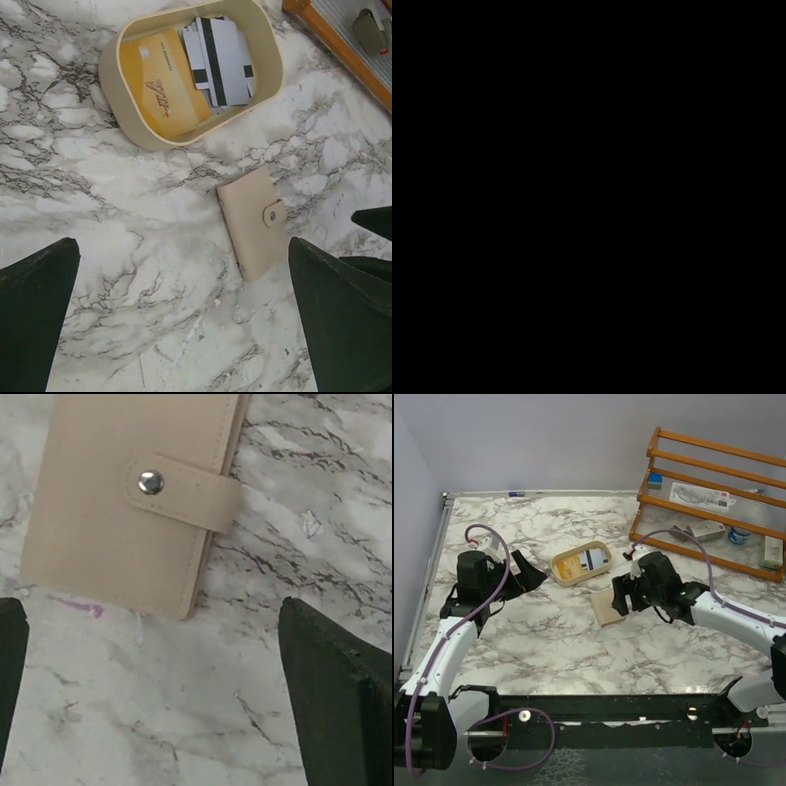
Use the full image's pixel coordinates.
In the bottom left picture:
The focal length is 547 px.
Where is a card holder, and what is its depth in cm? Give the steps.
Location: (136, 493)
Endpoints: (43, 458), (237, 499)
Size in the image = sqrt((237 - 43)^2 + (499 - 458)^2) = 198 px
Real size: about 8.6 cm
Depth = focal length * real size / size in the image = 547 * 8.6 / 198 = 23.8 cm
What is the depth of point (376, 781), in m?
0.08
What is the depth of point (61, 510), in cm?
23.8
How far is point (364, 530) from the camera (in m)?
0.22
